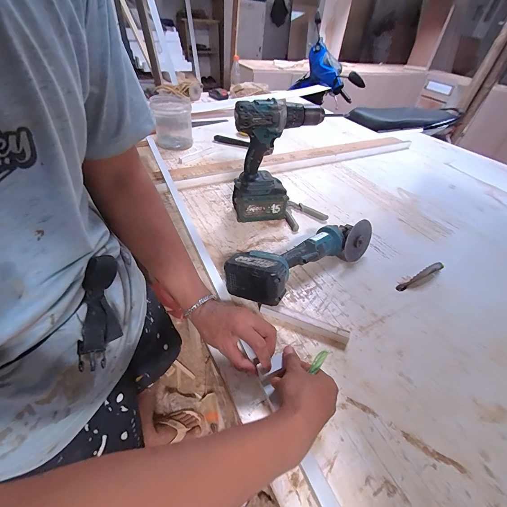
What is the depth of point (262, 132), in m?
0.608
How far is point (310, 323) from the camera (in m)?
0.468
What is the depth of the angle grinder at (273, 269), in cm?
56.7
